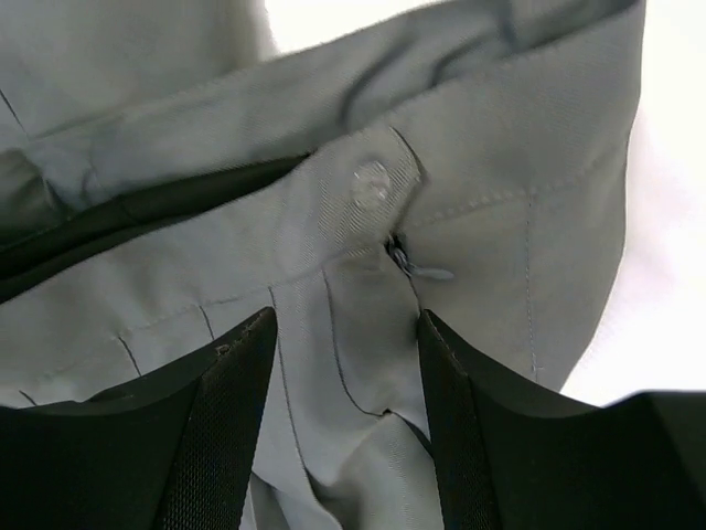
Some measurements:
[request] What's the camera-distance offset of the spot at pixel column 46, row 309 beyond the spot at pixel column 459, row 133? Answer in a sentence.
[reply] The depth of the spot at pixel column 46, row 309 minus the depth of the spot at pixel column 459, row 133 comes out to 0.036 m.
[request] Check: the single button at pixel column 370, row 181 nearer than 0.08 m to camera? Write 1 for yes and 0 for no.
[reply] 0
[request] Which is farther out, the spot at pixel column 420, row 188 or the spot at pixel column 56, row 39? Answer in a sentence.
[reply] In terms of distance to the camera, between the spot at pixel column 420, row 188 and the spot at pixel column 56, row 39 the larger belongs to the spot at pixel column 56, row 39.
